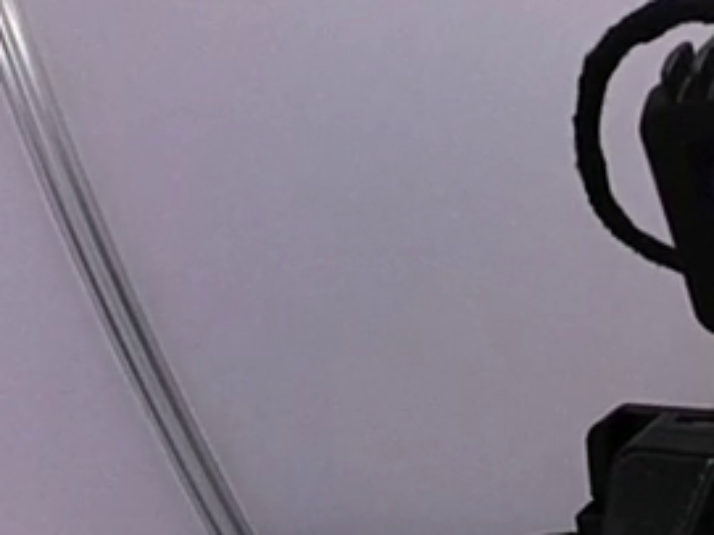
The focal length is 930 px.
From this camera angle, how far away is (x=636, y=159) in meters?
0.592

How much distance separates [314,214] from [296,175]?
0.113ft

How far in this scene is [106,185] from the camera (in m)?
0.846

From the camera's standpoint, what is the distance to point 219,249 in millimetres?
803

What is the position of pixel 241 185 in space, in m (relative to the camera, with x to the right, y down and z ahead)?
(-0.096, -0.067, 0.765)

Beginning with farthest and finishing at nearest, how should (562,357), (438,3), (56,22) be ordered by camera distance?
(56,22) → (562,357) → (438,3)

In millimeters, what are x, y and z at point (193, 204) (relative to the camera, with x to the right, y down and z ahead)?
(-142, -54, 800)

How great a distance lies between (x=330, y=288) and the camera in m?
0.759

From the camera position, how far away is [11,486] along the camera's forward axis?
29.65 inches

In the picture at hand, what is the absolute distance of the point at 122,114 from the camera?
0.805 metres

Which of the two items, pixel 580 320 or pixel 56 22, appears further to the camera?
pixel 56 22

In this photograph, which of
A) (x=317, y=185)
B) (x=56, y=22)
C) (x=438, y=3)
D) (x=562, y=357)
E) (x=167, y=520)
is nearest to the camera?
(x=438, y=3)

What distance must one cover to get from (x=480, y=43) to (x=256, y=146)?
212 millimetres

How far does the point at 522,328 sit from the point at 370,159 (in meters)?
0.170

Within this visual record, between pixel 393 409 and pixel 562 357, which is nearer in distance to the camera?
pixel 562 357

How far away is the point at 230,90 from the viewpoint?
736mm

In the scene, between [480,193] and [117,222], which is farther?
[117,222]

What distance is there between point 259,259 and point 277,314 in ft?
0.164

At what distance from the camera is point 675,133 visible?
0.137 m

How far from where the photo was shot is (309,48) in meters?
0.687

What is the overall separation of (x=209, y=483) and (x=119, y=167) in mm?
319

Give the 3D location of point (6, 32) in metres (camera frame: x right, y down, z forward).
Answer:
(-0.334, -0.217, 0.819)

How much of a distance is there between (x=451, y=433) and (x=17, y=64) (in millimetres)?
518
